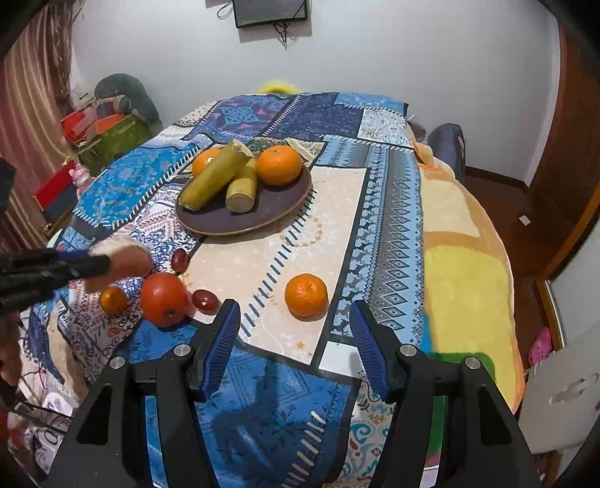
| the yellow blanket @ x=465, y=277 range from camera | 20.5 cm |
| the mandarin @ x=305, y=294 camera range | 18.6 cm |
| lens-to-red tomato @ x=163, y=298 distance | 16.9 cm |
| camera range to the table @ x=375, y=210 | 27.6 cm |
| camera-to-spot at pixel x=188, y=271 distance | 23.4 cm |
| the spot at pixel x=397, y=165 distance from viewpoint | 33.6 cm |
| sensor-to-spot at pixel x=422, y=199 distance | 28.6 cm |
